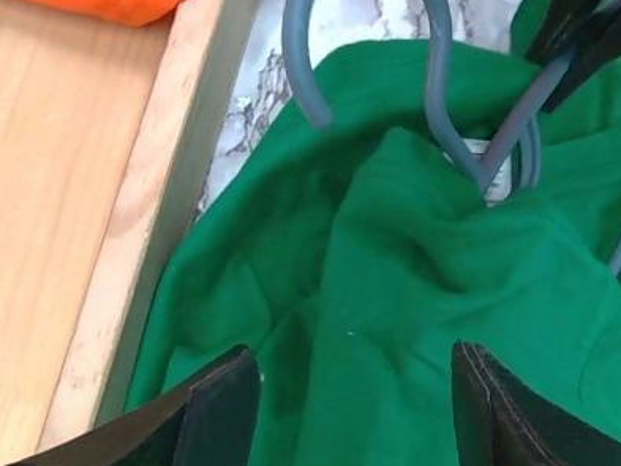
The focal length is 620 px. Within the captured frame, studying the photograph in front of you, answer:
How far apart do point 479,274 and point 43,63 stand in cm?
22.7

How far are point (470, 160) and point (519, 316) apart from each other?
0.052 metres

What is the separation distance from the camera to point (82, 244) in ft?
0.936

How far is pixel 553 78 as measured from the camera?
0.212 metres

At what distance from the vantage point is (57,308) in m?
0.280

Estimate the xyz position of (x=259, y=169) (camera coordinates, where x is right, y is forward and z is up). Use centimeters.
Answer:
(-1.9, 25.2, 2.5)

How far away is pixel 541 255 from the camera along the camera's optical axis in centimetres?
18.2

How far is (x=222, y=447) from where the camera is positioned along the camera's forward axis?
11.3 cm

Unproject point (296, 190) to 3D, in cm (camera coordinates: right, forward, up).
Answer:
(-0.5, 25.9, 1.7)

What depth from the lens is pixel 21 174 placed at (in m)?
0.292

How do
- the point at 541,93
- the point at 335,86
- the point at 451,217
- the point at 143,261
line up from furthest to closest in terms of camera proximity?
1. the point at 335,86
2. the point at 143,261
3. the point at 541,93
4. the point at 451,217

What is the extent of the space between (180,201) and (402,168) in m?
0.110

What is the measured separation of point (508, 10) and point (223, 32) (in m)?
0.146

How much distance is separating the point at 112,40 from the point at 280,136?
0.339 feet

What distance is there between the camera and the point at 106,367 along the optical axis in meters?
0.230

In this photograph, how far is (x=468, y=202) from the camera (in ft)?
0.631

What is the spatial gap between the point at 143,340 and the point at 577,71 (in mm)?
193

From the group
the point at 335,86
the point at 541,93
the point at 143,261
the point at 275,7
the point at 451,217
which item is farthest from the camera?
the point at 275,7

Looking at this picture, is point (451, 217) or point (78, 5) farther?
point (78, 5)

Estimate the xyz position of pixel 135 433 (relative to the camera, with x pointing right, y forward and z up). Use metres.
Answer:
(-0.025, 0.092, -0.029)

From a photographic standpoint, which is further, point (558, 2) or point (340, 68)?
point (340, 68)

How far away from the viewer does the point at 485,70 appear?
231mm
